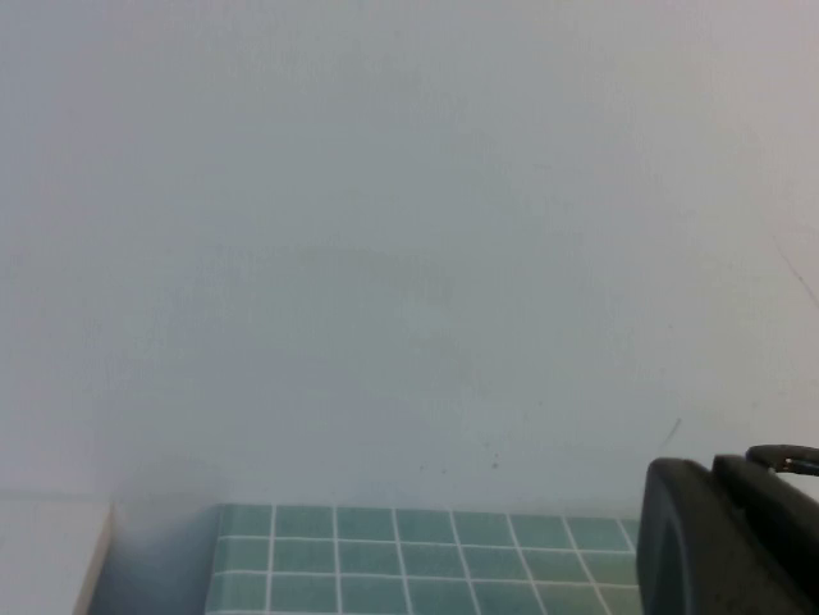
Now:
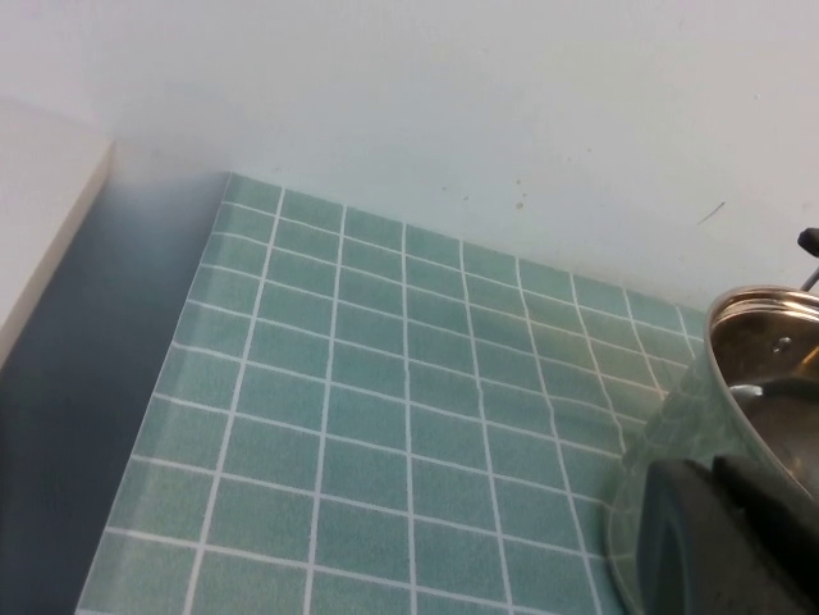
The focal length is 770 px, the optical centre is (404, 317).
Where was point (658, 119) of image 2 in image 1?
[595, 365]
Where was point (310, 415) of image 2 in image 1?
out of view
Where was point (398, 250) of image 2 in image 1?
[392, 539]
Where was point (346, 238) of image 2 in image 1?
[340, 542]
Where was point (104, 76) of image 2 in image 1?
[95, 450]
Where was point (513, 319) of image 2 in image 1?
[518, 585]
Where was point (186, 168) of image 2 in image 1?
[181, 511]
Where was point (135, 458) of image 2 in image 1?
out of view
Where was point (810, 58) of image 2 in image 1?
[710, 284]
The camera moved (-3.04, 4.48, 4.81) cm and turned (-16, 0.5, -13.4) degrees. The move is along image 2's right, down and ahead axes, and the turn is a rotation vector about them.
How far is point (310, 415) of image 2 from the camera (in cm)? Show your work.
Same point in image 1: out of view, so can't triangulate
Estimated depth ≈ 41.3 cm
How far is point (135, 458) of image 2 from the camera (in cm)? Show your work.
Same point in image 1: out of view, so can't triangulate
Estimated depth ≈ 35.1 cm
